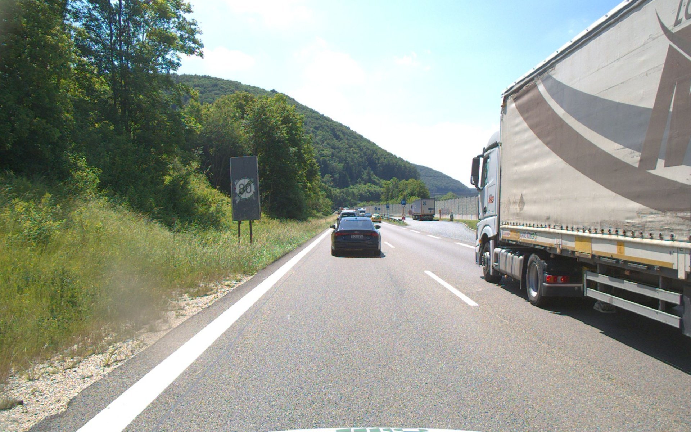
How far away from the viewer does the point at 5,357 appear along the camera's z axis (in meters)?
5.97

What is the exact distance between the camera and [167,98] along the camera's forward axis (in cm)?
3359

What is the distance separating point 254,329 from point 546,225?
5.12 meters

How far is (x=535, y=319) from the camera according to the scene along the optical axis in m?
8.72

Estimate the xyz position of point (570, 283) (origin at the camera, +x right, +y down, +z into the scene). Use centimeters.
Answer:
(349, 107, 926)

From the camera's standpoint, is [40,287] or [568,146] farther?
[40,287]

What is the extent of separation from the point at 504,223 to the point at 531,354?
6.35 metres

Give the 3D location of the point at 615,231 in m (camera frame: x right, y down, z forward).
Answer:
(3.30, 0.23, 7.24)

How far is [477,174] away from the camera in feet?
46.9

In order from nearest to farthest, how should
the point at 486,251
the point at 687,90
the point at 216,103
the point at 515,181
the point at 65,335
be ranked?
the point at 687,90
the point at 65,335
the point at 515,181
the point at 486,251
the point at 216,103

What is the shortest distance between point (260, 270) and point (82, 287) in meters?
6.06

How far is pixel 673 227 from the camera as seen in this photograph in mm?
5992

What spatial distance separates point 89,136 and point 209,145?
144 ft

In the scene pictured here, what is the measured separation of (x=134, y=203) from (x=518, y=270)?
1586cm

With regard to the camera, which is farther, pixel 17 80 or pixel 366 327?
pixel 17 80

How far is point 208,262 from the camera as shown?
16297 millimetres

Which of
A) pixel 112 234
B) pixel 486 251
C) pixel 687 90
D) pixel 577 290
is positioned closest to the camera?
pixel 687 90

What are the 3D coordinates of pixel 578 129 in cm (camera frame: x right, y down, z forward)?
(333, -116, 848)

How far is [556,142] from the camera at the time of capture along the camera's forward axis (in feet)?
30.5

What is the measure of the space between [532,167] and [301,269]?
25.1 ft

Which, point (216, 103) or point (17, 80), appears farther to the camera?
point (216, 103)

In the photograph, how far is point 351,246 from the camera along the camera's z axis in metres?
20.8

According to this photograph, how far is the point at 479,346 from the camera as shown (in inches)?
270
